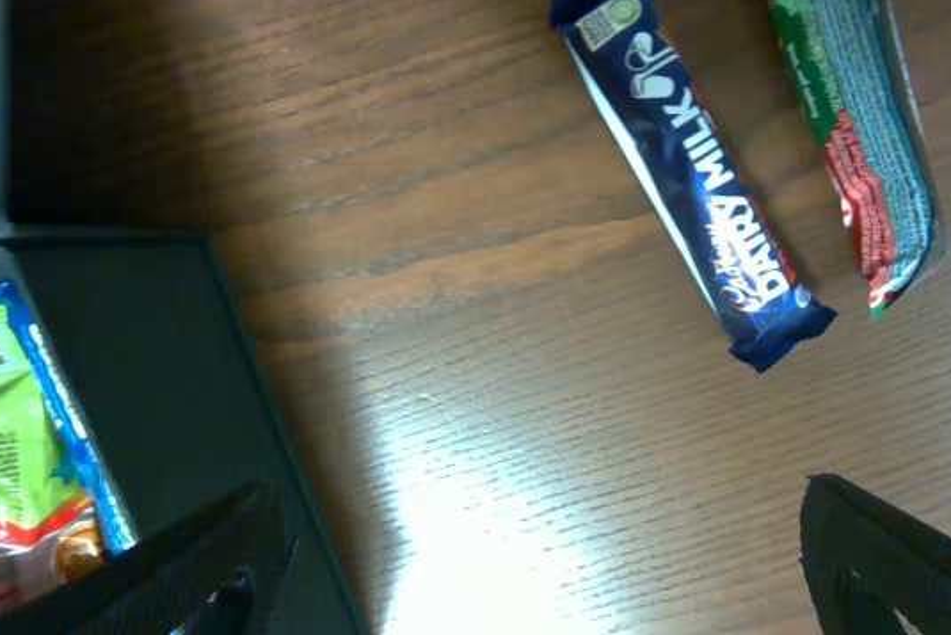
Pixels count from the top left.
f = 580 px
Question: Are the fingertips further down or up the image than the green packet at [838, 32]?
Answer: down

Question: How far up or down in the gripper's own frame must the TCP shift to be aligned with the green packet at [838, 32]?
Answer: 7.6 cm up

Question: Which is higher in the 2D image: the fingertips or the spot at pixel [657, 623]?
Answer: the fingertips

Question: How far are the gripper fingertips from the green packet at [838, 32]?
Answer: roughly 17.4 cm

